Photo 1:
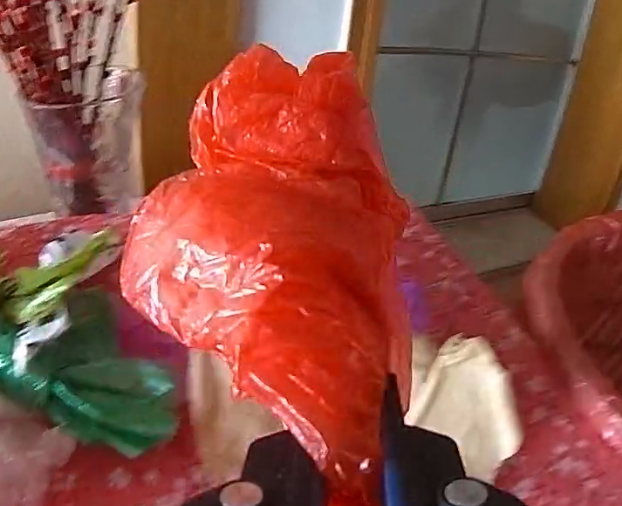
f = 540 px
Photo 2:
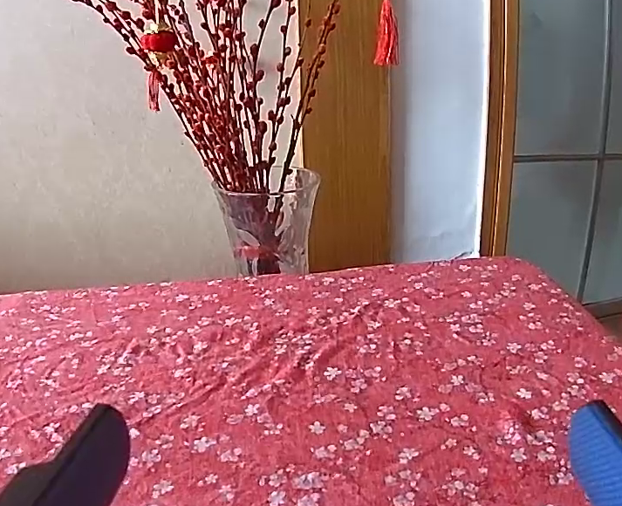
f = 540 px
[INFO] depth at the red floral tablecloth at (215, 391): 34.1 cm
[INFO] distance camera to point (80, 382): 35.0 cm
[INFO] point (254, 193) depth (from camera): 62.9 cm
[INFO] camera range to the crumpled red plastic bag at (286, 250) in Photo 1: 11.9 cm
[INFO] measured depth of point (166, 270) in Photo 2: 102.4 cm
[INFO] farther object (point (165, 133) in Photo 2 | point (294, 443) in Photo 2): point (165, 133) in Photo 2
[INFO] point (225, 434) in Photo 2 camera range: 30.1 cm
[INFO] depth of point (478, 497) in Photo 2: 24.3 cm
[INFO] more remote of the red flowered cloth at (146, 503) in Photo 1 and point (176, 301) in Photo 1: the red flowered cloth at (146, 503) in Photo 1
